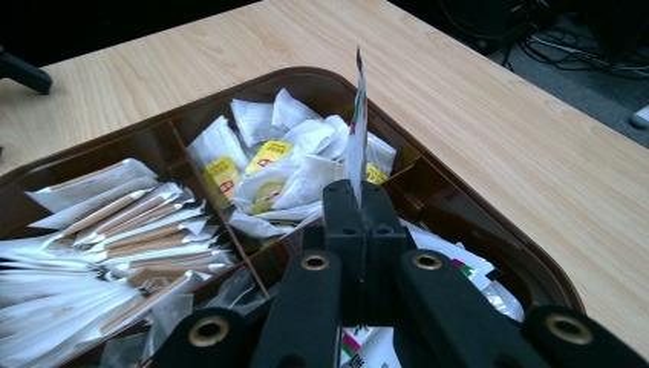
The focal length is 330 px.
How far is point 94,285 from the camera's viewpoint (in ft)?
0.547

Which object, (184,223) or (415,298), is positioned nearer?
(415,298)

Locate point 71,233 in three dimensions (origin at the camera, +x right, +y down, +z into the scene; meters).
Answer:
(-0.157, 0.031, 0.205)

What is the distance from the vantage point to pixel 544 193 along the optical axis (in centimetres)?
26.9

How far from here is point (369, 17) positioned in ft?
1.443

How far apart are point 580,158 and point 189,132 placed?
0.330 metres

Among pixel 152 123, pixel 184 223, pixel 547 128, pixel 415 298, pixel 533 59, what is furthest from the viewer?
pixel 533 59

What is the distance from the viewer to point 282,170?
0.211 meters

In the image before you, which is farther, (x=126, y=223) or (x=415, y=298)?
(x=126, y=223)

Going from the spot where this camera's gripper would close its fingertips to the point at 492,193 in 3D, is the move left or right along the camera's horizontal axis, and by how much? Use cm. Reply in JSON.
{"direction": "right", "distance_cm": 12.8}

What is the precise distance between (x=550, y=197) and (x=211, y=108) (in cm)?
27.4

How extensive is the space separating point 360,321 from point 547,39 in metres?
1.952

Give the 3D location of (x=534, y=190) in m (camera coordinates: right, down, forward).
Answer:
(0.172, 0.006, 0.270)

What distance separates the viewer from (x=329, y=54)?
0.387m

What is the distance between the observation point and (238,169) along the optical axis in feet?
0.758

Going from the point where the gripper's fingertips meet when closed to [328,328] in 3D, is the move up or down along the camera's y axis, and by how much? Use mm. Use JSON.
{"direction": "down", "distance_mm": 16}

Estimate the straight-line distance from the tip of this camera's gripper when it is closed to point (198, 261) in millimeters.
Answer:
103

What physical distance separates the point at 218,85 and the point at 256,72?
0.143 ft

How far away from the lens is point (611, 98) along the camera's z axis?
4.343ft

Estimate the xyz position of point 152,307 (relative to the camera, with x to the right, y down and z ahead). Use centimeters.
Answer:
(-8.3, 6.0, 16.0)

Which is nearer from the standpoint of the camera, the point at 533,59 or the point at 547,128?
the point at 547,128

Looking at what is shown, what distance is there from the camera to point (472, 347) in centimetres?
4.8

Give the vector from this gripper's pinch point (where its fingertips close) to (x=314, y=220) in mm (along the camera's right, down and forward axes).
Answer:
(-14, 14, 78)

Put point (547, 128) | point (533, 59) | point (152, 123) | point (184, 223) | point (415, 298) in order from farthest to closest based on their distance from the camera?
1. point (533, 59)
2. point (547, 128)
3. point (152, 123)
4. point (184, 223)
5. point (415, 298)

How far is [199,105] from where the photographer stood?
0.792 feet

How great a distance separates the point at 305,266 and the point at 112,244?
0.173 m

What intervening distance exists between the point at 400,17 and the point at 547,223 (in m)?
0.321
